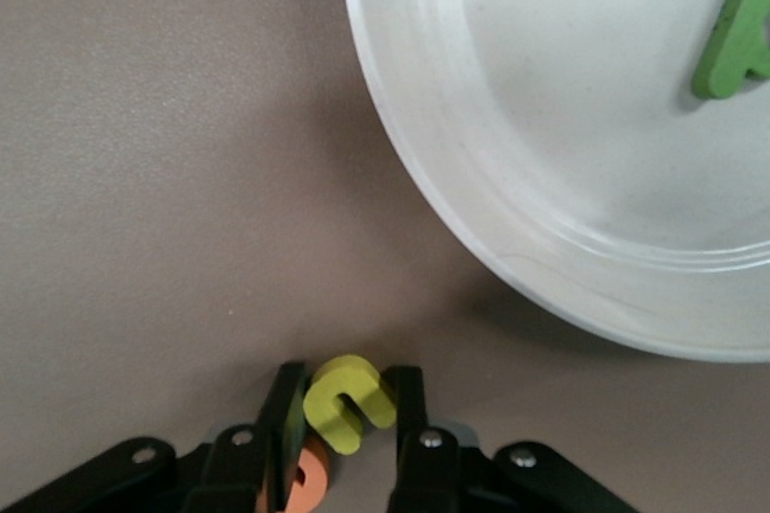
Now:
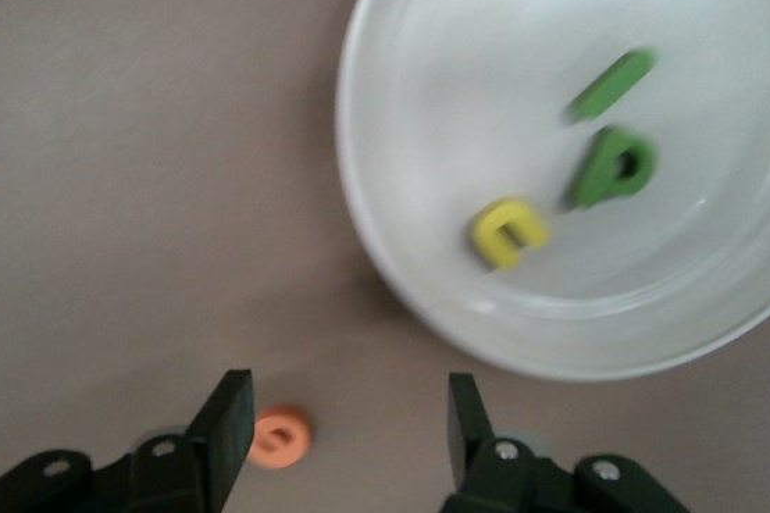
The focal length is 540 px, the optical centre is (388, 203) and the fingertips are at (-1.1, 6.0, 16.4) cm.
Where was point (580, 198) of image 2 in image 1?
[712, 85]
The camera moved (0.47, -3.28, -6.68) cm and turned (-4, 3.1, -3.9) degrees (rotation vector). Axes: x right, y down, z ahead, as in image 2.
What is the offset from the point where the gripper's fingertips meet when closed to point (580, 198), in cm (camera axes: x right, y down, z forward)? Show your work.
Same point in image 1: (712, 85)
Lens distortion: small
Without the rotation = (712, 85) rotated by (4, -3.1, 3.9) degrees = (687, 70)
Disparity in y = 70 - 198 = -128 px
Pixels from centre = 70 - 203 = -133 px
Depth = (focal length × move down - pixels from centre × move ahead) / disparity = (540 × (-3.28) - (-133) × (-6.68)) / (-128) = (-1771.2 - 888.44) / (-128) = -2659.64 / (-128) = 20.8 cm
Right of the camera = (x - centre x) × depth / focal length = (580 - 388) × 20.8 / 540 = 7.4 cm
Down from the camera = (y - centre y) × depth / focal length = (198 - 203) × 20.8 / 540 = -0.2 cm
From the fingertips = (right, down, depth) - fingertips = (7.4, -0.2, 20.8) - (-1.1, 6.0, 16.4) = (8.5, -6.2, 4.4) cm
Between the fingers? no
